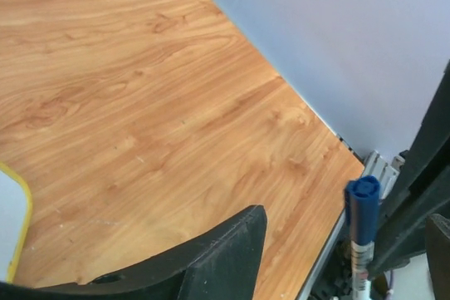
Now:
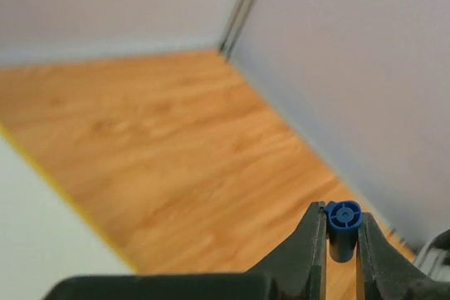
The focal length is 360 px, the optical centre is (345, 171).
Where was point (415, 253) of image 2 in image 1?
[363, 163]
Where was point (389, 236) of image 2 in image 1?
[338, 145]
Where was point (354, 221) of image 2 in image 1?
on the gripper
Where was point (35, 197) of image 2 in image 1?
out of view
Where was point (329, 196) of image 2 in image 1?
[273, 98]
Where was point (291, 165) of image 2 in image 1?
[227, 58]
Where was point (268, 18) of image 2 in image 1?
out of view
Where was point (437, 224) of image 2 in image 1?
[388, 134]
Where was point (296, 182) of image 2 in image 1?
[235, 79]
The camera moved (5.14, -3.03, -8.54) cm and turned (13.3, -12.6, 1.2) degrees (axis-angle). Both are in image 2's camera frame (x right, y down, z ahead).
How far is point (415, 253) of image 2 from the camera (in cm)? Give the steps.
Same point in image 1: (363, 163)
Lens distortion: small
With the camera's turn undone = (363, 163) rotated by (-13.3, 12.6, -1.2) degrees = (447, 248)
Shift in x = 447 − 415 = 32 px
Pixels from centre = 447 − 345 = 102 px
Depth = (focal length × move right − pixels from centre × move ahead) / shift = (360 × 5.14 − 102 × (-8.54)) / 32 = (1850.4 − (-871.08)) / 32 = 2721.48 / 32 = 85.0 cm
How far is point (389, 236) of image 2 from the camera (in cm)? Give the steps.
Same point in image 1: (338, 145)
Lens distortion: small
With the camera's turn undone = (338, 145) rotated by (-13.3, 12.6, -1.2) degrees = (419, 229)
Shift in x = 419 − 389 = 30 px
Pixels from centre = 419 − 345 = 74 px
Depth = (focal length × move right − pixels from centre × move ahead) / shift = (360 × 5.14 − 74 × (-8.54)) / 30 = (1850.4 − (-631.96)) / 30 = 2482.36 / 30 = 82.7 cm
